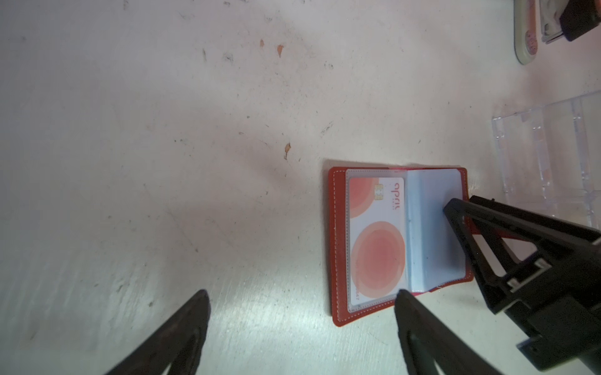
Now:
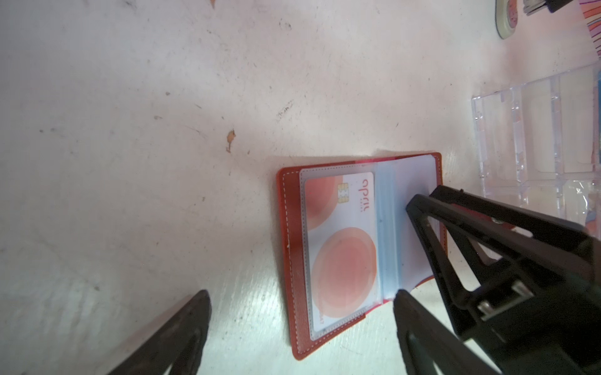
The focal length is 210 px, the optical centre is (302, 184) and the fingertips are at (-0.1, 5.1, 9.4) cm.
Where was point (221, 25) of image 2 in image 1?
[284, 68]
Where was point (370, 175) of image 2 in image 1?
[401, 180]
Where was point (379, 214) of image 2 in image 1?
[408, 214]
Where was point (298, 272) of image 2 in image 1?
[341, 251]
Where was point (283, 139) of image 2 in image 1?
[325, 150]
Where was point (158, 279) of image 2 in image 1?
[234, 250]
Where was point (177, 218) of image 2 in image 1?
[249, 206]
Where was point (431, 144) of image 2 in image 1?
[452, 159]
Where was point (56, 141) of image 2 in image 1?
[181, 147]
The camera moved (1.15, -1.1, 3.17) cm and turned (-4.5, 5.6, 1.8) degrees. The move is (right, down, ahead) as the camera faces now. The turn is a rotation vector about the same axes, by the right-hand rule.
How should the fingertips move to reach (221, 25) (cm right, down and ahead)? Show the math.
Match in image 1: (284, 68)
Lens distortion: small
Corrected for the turn = (284, 68) rotated by (4.5, -5.6, -1.8) degrees = (257, 45)
Disparity in x = 257 - 221 = 36 px
Pixels from centre = 257 - 302 = -45 px
Depth = (focal length * move right - pixels from centre * move ahead) / disparity = (210 * 1.15 - (-45) * 3.17) / 36 = (241.5 - (-142.65)) / 36 = 384.15 / 36 = 10.7 cm
Right of the camera: about -4.1 cm
Down from the camera: about -7.6 cm
From the fingertips = (right, down, depth) - fingertips = (-4.1, -7.6, 10.7) - (-0.1, 5.1, 9.4) = (-4.0, -12.7, 1.3) cm
Between the fingers? no
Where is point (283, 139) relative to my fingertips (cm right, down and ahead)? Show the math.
Match in image 1: (325, 150)
Lens distortion: small
Corrected for the turn = (325, 150) rotated by (4.5, -5.6, -1.8) degrees = (303, 133)
Disparity in x = 303 - 283 = 20 px
Pixels from centre = 303 - 302 = 1 px
Depth = (focal length * move right - pixels from centre * move ahead) / disparity = (210 * 1.15 - 1 * 3.17) / 20 = (241.5 - 3.17) / 20 = 238.33 / 20 = 11.9 cm
Right of the camera: about -1.1 cm
Down from the camera: about -2.4 cm
From the fingertips = (right, down, depth) - fingertips = (-1.1, -2.4, 11.9) - (-0.1, 5.1, 9.4) = (-1.0, -7.5, 2.5) cm
Between the fingers? no
